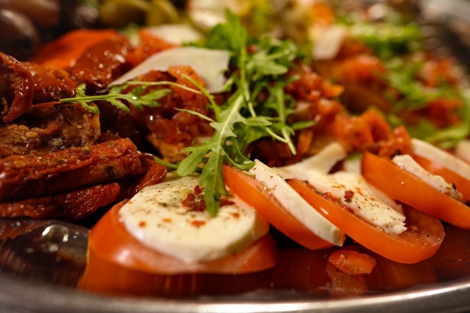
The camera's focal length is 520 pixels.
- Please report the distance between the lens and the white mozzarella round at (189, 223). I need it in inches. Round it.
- 7in
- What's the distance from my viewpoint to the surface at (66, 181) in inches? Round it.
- 7in
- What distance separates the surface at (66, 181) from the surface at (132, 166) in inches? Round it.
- 1in
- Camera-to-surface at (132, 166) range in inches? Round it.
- 8in
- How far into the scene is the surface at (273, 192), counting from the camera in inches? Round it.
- 8in
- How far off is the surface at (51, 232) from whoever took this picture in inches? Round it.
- 7in
